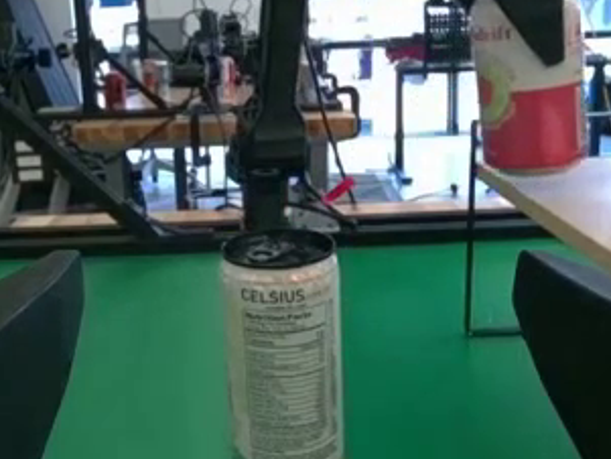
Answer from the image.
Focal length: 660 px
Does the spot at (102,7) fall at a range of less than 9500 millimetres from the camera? yes
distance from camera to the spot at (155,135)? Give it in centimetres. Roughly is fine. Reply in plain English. The spot at (155,135) appears at a camera distance of 202 centimetres.
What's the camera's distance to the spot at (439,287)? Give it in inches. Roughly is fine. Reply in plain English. From the viewpoint of this photo, the spot at (439,287) is 28 inches away.
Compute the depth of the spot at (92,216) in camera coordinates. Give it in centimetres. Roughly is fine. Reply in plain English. The spot at (92,216) lies at roughly 89 centimetres from the camera.
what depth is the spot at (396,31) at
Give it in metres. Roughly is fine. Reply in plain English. The distance from the camera to the spot at (396,31) is 4.13 metres.
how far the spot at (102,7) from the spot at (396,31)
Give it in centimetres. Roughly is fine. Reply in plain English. distance from the spot at (102,7) to the spot at (396,31) is roughly 183 centimetres
